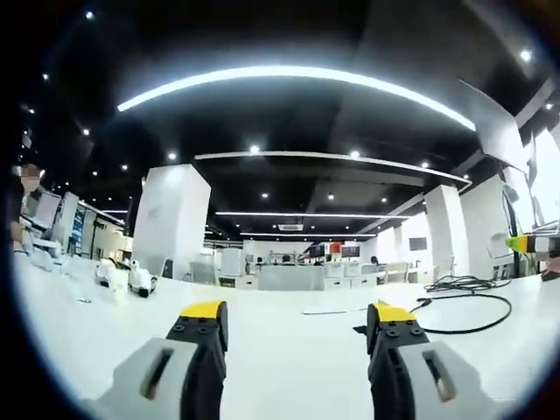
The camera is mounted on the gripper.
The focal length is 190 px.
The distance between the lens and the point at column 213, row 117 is 227 cm.
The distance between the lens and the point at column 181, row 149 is 277 cm.
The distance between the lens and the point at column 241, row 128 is 255 cm.
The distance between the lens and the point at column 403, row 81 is 151 cm.
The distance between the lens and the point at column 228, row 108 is 216 cm.
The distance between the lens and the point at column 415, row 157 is 296 cm.
